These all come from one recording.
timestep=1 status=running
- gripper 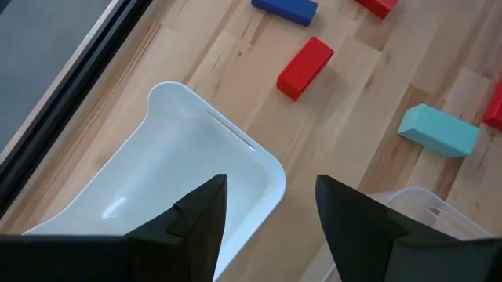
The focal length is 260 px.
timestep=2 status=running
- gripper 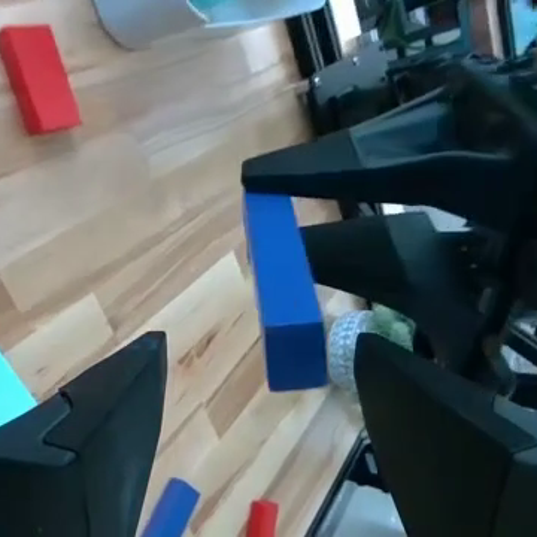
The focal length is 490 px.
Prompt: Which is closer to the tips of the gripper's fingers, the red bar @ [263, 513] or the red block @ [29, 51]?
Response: The red block

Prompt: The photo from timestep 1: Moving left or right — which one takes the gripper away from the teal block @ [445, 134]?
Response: Left

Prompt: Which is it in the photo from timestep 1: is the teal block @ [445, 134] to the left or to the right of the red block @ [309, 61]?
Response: Right

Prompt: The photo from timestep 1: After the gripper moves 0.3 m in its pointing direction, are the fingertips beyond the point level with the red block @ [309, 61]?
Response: Yes

